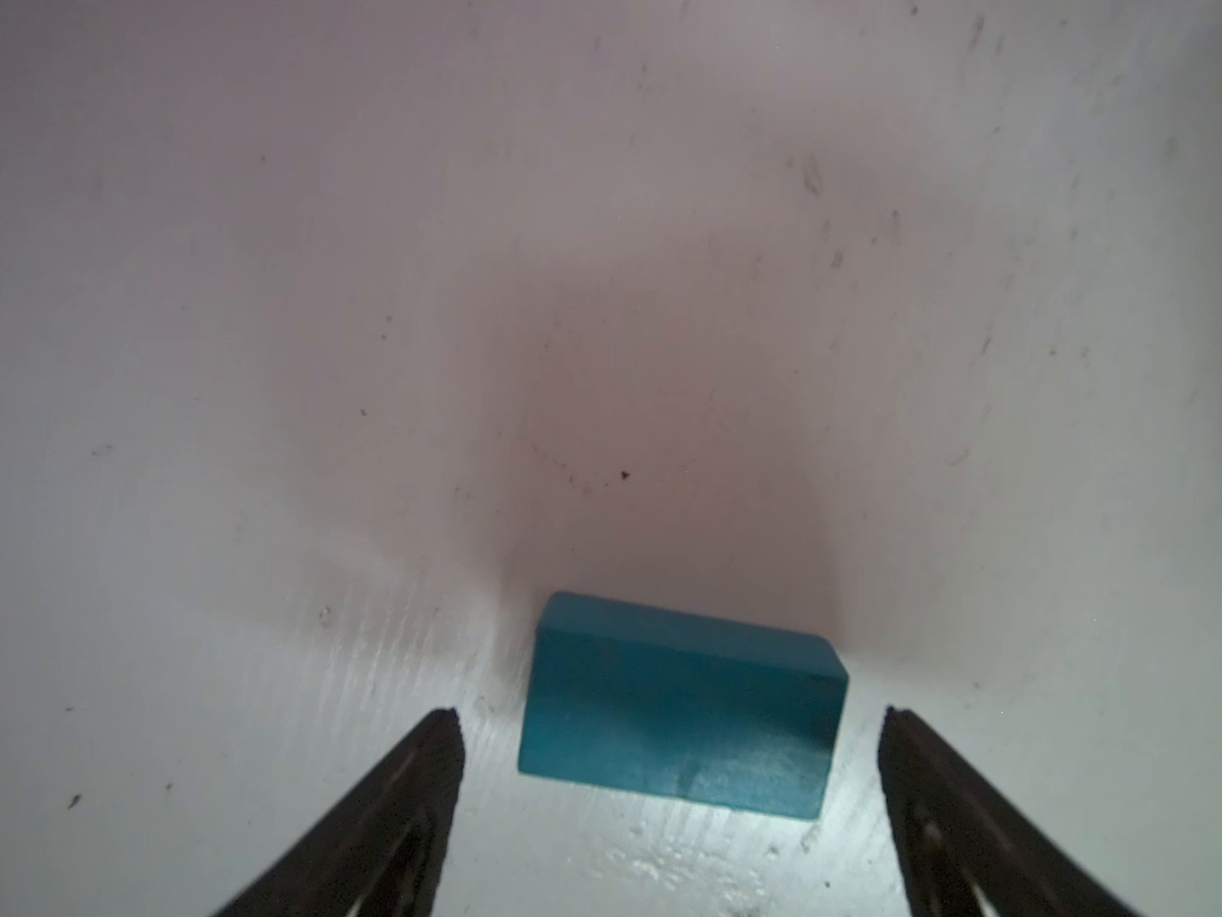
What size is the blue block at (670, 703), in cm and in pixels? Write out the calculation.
True span ≈ 5.8 cm
Edge pixels: (531, 680), (836, 731)
Span in pixels = √((836 − 531)² + (731 − 680)²) = 309 px
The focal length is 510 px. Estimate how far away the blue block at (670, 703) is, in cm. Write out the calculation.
Depth = focal length × true span ÷ span in pixels = 510 × 5.8 ÷ 309 = 9.6 cm
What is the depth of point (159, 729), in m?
0.111
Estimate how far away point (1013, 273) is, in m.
0.097
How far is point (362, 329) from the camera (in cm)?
10.0
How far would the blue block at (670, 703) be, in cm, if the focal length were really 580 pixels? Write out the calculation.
Depth = focal length × true span ÷ span in pixels = 580 × 5.8 ÷ 309 = 10.9 cm
